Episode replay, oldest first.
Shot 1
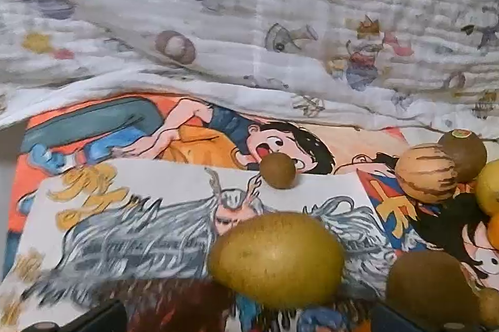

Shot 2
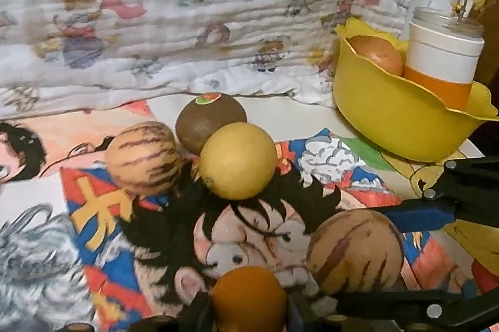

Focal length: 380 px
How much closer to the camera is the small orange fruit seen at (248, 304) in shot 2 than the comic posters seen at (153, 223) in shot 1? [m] 0.088
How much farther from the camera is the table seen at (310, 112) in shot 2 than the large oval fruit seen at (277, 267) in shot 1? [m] 0.239
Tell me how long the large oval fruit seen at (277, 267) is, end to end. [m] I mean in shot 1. 0.074
